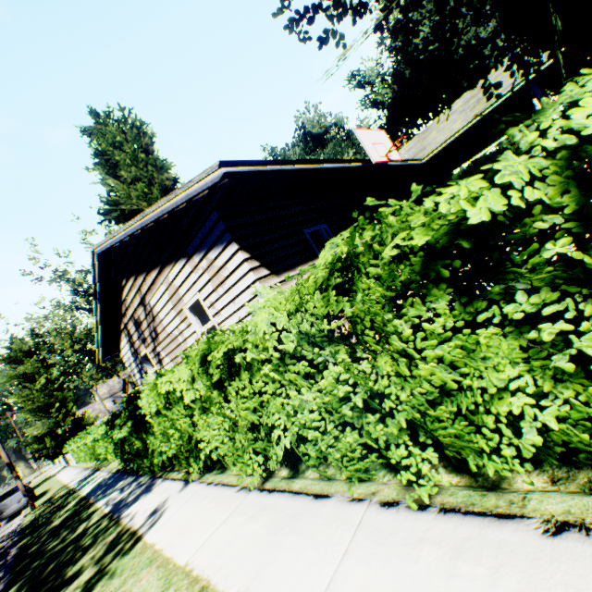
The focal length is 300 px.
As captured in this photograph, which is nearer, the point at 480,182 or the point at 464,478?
the point at 480,182

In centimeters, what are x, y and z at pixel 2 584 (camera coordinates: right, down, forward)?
(-666, 654, 671)

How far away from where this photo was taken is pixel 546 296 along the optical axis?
5.25 feet

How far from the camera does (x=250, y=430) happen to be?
4418 millimetres

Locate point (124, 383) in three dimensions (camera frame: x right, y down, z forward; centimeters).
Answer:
(-2781, 1417, 4797)

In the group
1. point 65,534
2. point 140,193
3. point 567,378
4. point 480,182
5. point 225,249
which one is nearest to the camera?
point 480,182

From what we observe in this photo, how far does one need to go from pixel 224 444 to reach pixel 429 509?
11.8 ft

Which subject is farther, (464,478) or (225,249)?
(225,249)

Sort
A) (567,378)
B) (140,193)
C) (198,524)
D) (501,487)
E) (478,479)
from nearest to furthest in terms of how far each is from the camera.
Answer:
(567,378) < (501,487) < (478,479) < (198,524) < (140,193)

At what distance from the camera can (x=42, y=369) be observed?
111ft

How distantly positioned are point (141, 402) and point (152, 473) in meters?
3.17

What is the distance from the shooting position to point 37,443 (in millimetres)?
31922

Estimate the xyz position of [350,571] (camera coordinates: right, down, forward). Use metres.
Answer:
(0.41, 2.11, 2.27)

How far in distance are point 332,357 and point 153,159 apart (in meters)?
20.1

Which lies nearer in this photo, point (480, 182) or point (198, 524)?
point (480, 182)

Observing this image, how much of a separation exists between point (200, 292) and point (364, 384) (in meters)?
5.46

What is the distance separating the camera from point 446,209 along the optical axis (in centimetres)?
149

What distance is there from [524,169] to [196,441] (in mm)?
6510

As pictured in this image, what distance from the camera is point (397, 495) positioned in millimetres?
2693

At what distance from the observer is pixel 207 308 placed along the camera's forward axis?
715cm

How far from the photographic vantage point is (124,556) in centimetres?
461

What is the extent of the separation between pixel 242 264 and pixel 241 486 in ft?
12.4

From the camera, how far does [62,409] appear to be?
112ft
